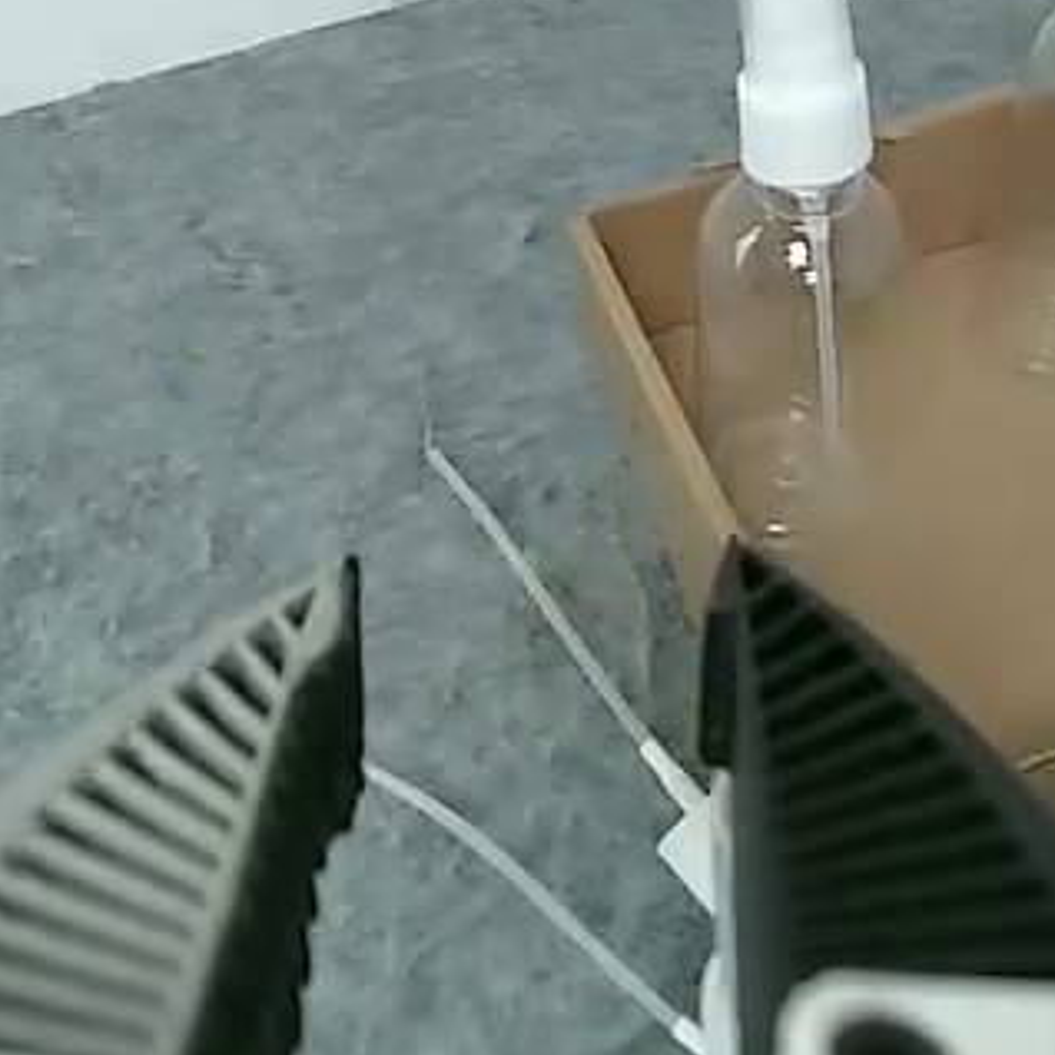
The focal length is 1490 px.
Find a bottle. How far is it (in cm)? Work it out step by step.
Pixel: (801, 250)
Opposite edges: (698, 247), (904, 247)
Apparent size = 904 − 698 = 206 px
Actual size ≈ 3.7 cm
Distance from the camera = focal length × actual size ÷ apparent size = 1490 × 3.7 ÷ 206 = 26.8 cm
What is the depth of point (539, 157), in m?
0.389
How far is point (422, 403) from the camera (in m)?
0.346
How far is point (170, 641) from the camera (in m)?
0.317
